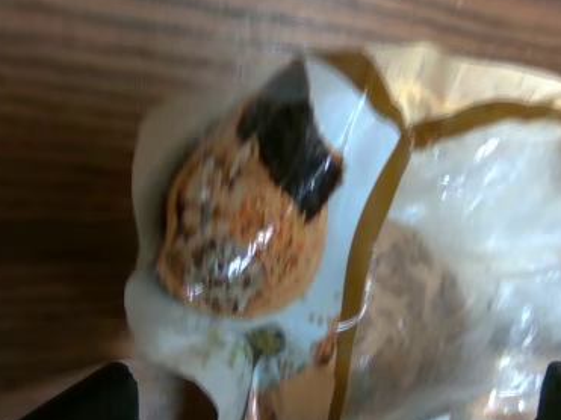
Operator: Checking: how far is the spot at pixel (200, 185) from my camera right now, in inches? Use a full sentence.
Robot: From where the picture was taken, the spot at pixel (200, 185) is about 3.3 inches away.
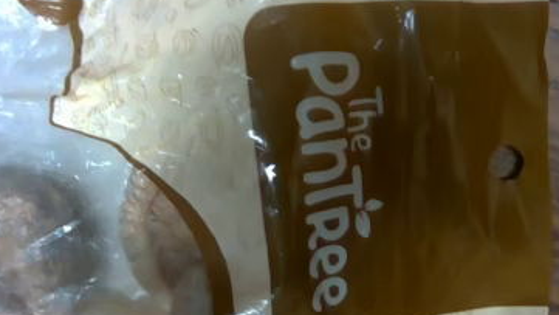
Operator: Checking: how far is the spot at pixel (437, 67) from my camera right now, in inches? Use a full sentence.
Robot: From where the picture was taken, the spot at pixel (437, 67) is about 3.9 inches away.
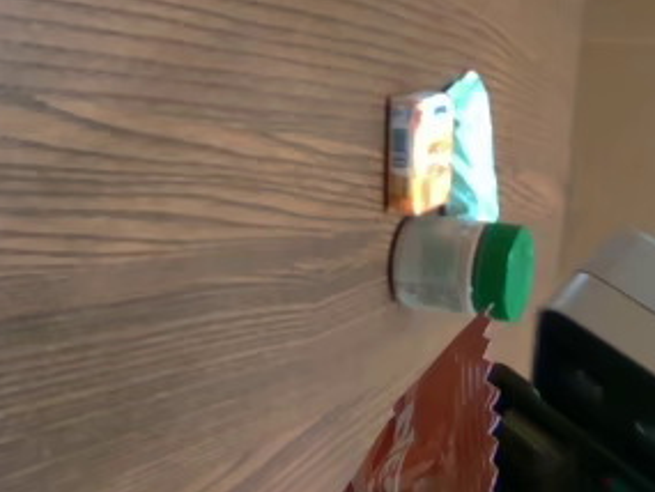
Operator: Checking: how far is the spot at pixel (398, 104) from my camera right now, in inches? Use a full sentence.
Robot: From where the picture was taken, the spot at pixel (398, 104) is about 18.8 inches away.
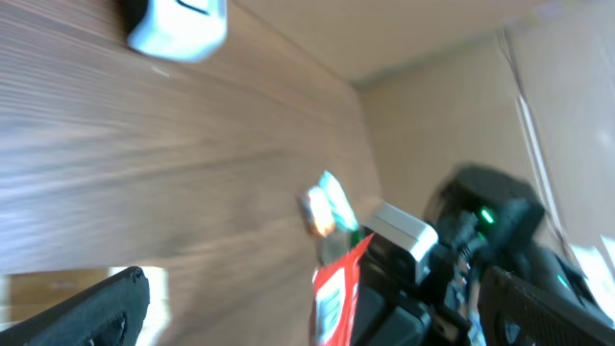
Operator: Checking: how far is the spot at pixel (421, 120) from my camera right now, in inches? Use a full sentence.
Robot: From where the picture was taken, the spot at pixel (421, 120) is about 38.5 inches away.
